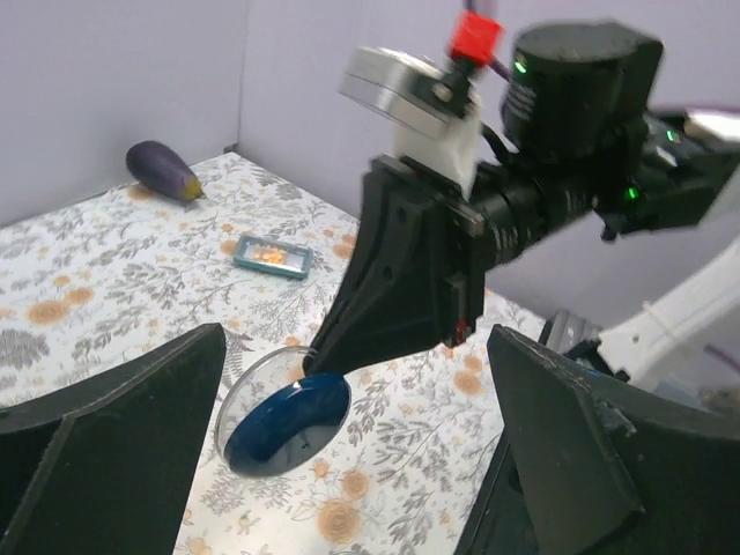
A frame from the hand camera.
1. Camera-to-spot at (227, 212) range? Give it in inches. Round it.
31
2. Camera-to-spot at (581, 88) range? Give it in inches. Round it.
9
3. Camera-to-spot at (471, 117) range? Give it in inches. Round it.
8
